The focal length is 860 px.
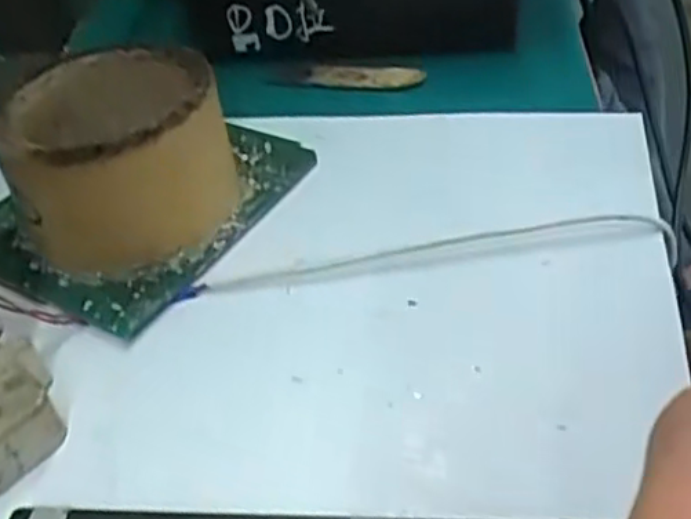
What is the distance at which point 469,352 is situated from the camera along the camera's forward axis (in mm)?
320

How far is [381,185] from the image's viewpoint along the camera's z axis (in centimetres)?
38.6

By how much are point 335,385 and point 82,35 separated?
31.6 cm

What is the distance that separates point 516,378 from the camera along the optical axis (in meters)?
0.31

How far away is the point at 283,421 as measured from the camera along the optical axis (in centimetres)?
30.9

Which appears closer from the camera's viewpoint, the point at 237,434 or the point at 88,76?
the point at 237,434

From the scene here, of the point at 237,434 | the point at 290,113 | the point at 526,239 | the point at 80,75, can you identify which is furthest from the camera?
the point at 290,113

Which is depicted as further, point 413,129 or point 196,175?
point 413,129

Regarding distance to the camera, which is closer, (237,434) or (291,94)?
(237,434)

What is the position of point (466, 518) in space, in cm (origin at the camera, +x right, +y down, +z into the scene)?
(3.7, 7.8, 26.1)

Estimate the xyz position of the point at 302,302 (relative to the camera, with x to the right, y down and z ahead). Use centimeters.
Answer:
(-1.7, 1.8, 35.1)

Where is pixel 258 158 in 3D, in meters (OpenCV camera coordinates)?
(-0.042, -0.049, 0.421)

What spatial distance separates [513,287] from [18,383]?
0.19 m

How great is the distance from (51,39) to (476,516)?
40.9cm

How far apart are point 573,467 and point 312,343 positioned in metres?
0.11

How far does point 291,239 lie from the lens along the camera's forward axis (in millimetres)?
373

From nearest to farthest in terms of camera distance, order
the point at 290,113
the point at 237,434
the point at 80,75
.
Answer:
the point at 237,434
the point at 80,75
the point at 290,113

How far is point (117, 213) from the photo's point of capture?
0.35 m

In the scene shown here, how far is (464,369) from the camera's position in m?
0.32

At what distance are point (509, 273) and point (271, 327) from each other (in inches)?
3.87

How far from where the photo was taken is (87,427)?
316 mm

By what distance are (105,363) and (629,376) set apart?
19.6 cm

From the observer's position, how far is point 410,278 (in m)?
0.35
